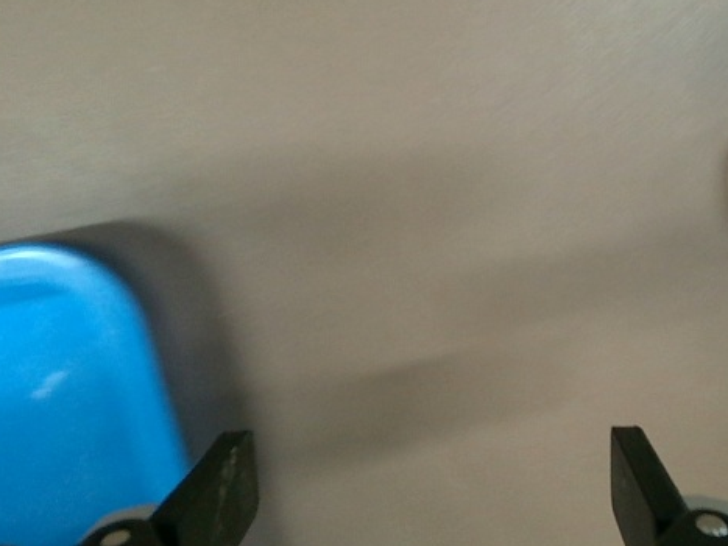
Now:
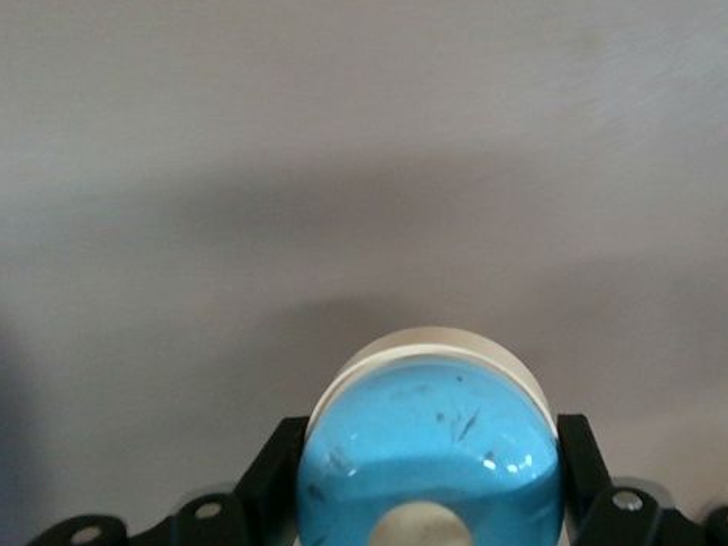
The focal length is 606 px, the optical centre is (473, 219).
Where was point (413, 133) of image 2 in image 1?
[587, 12]
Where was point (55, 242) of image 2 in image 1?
[240, 163]
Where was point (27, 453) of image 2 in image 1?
[230, 379]
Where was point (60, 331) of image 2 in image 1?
[252, 253]
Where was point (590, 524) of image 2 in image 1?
on the gripper
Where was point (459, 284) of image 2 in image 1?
[641, 158]
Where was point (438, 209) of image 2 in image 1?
[616, 86]
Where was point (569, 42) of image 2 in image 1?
out of view
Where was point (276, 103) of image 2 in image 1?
out of view
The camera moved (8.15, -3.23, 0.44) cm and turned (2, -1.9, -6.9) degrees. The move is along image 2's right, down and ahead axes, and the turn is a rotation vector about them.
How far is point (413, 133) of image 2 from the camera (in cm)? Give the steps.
Match in image 1: (587, 12)
Lens distortion: small
Without the rotation = (587, 12) rotated by (-2, 1.9, 6.9) degrees = (629, 50)
Disparity in x = 629 − 413 = 216 px
Pixels from centre = 629 − 473 = 156 px
Depth = (focal length × move right − pixels from centre × move ahead) / disparity = (606 × 8.15 − 156 × 0.44) / 216 = (4938.9 − 68.64) / 216 = 4870.26 / 216 = 22.5 cm
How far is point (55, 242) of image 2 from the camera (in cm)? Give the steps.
Match in image 1: (240, 163)
Lens distortion: small
Without the rotation = (240, 163) rotated by (-2, 1.9, 6.9) degrees = (270, 159)
Disparity in x = 270 − 55 = 215 px
Pixels from centre = 270 − 473 = -203 px
Depth = (focal length × move right − pixels from centre × move ahead) / disparity = (606 × 8.15 − (-203) × 0.44) / 215 = (4938.9 − (-89.32)) / 215 = 5028.22 / 215 = 23.4 cm
